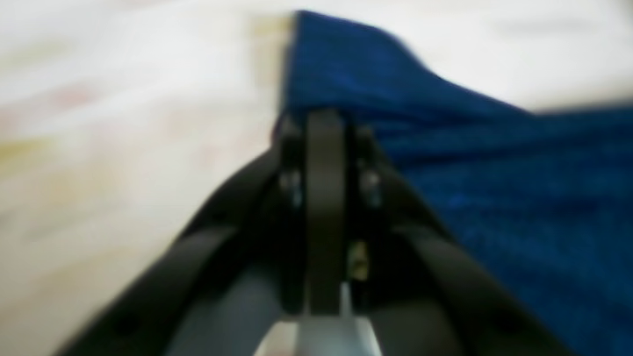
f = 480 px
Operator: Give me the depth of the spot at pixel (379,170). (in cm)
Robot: The camera is 9.8 centimetres from the spot at pixel (379,170).
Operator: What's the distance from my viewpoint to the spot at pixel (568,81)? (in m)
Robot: About 0.120 metres from the camera.
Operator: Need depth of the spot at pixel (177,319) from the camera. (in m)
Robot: That's 0.063 metres.
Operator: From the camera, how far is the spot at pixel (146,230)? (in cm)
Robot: Approximately 11.8 centimetres.
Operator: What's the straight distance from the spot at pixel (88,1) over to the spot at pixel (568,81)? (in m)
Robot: About 0.128 metres apart.
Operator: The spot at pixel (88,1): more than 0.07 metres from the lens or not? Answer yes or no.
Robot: Yes.
